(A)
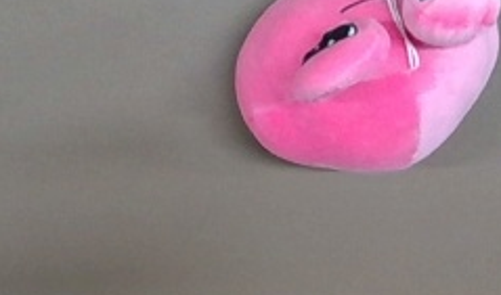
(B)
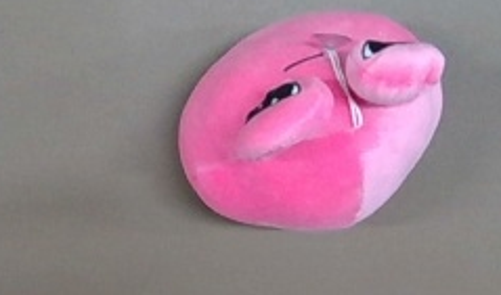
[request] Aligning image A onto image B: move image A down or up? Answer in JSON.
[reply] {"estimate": "down"}
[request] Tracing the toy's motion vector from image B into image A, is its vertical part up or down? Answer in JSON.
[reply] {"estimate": "up"}
